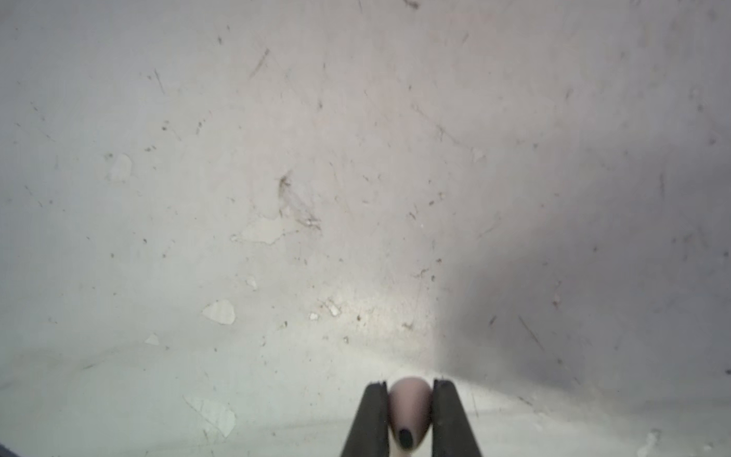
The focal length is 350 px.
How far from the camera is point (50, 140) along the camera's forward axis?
205mm

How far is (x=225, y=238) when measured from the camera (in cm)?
16.5

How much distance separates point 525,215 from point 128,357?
204 millimetres

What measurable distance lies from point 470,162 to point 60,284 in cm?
22.8

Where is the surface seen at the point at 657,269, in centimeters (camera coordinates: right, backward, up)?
(9.2, -10.0, -1.2)

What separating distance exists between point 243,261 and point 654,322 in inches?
6.18

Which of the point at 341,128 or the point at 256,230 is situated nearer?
the point at 341,128

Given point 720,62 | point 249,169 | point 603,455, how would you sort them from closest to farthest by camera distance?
1. point 720,62
2. point 603,455
3. point 249,169

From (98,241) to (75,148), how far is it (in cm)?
4.6

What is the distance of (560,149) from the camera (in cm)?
10.7

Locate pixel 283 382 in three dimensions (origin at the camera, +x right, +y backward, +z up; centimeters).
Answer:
(-3.4, -16.2, -6.2)

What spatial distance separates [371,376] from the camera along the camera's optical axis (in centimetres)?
14.5

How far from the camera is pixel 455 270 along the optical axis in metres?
0.13

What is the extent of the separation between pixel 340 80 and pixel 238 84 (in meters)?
0.05

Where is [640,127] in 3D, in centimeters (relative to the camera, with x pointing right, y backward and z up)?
(8.5, -9.7, 2.9)

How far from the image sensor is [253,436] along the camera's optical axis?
172 millimetres

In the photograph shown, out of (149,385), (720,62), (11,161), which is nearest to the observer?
(720,62)

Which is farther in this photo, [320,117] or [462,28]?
[320,117]

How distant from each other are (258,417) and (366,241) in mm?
93

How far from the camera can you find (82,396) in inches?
8.54

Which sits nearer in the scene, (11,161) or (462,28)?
(462,28)

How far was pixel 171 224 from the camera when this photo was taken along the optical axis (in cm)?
17.7

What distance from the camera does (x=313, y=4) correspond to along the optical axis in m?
0.14
